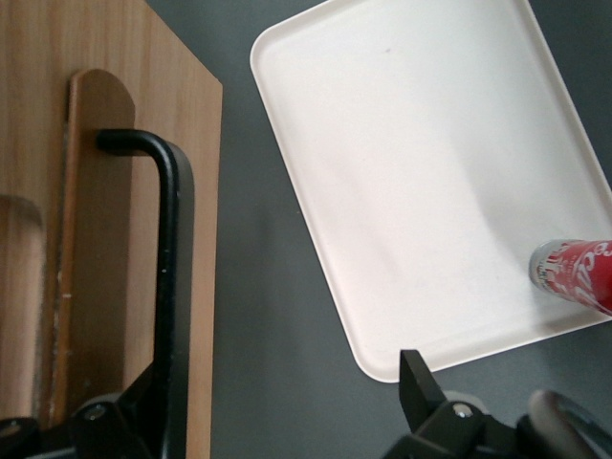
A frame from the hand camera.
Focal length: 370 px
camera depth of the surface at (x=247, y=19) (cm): 40
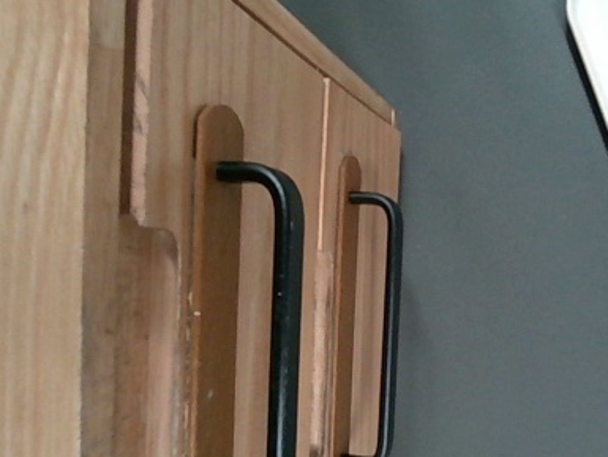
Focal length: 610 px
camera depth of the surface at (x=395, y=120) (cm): 49
